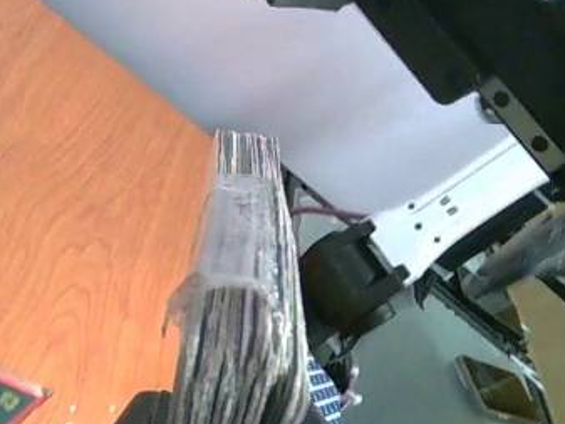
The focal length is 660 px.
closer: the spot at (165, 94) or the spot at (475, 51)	The spot at (475, 51).
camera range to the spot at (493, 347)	41.0 inches.
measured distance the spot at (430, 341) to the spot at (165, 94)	18.8 inches.
